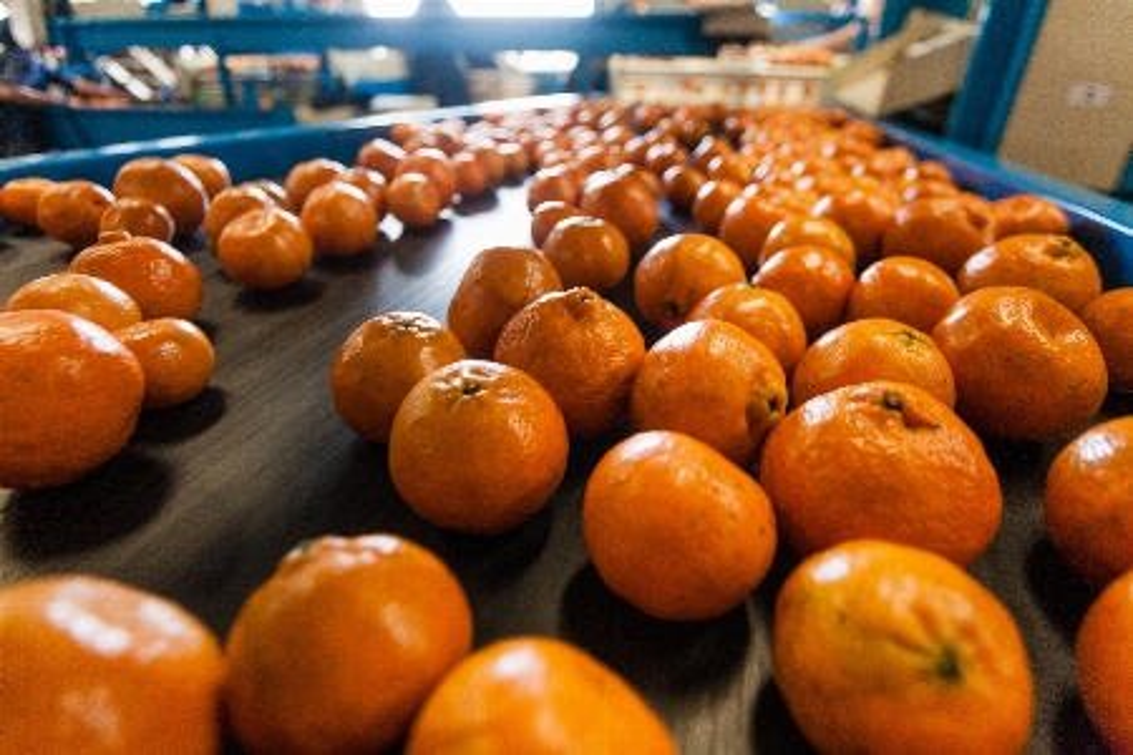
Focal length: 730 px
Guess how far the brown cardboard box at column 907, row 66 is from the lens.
About 183.7 centimetres from the camera.
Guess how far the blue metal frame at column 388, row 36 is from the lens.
About 195.3 centimetres from the camera.
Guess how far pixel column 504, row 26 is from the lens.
About 198.5 centimetres from the camera.
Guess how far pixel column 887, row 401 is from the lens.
About 61.4 centimetres from the camera.
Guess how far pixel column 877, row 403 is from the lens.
About 61.6 centimetres from the camera.
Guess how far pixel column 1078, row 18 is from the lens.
About 140.6 centimetres from the camera.
